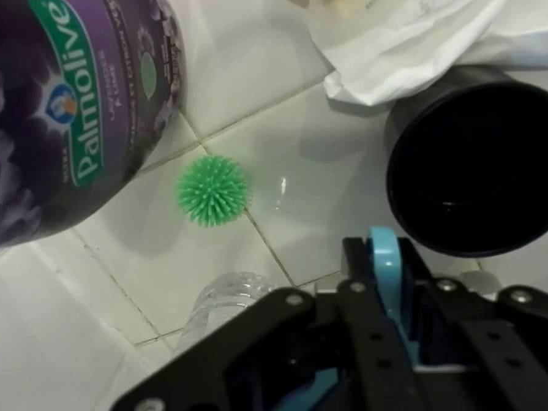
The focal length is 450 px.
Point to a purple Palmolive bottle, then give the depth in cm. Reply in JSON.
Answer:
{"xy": [87, 100], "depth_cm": 15.5}

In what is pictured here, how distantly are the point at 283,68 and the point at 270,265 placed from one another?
0.403 feet

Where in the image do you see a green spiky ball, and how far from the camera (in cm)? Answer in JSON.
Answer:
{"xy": [213, 191], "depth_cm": 23.8}

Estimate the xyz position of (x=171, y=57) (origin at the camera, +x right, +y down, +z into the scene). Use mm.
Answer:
(-49, -71, 221)

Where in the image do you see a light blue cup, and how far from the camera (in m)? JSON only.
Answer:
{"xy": [387, 275], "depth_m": 0.149}

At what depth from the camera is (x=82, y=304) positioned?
1.052 feet

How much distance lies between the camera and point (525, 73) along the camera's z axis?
0.211 metres

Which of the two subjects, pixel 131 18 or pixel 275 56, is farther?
pixel 275 56

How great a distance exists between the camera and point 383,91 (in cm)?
19.1

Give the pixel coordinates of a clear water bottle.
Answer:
(223, 302)

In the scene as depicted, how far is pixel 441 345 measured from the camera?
0.363ft

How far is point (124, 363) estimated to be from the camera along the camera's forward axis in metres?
0.333

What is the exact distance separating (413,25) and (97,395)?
0.292 meters

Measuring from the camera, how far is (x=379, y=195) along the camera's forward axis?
0.834ft

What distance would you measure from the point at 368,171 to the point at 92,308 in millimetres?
218

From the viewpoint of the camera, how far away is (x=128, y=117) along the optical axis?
0.188m

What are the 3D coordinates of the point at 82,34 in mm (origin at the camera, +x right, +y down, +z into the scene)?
(-62, -56, 151)

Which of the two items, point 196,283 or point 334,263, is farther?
point 196,283

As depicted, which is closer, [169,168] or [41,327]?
[169,168]

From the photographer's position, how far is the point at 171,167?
26.8cm

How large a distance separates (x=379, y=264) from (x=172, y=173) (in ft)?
0.520
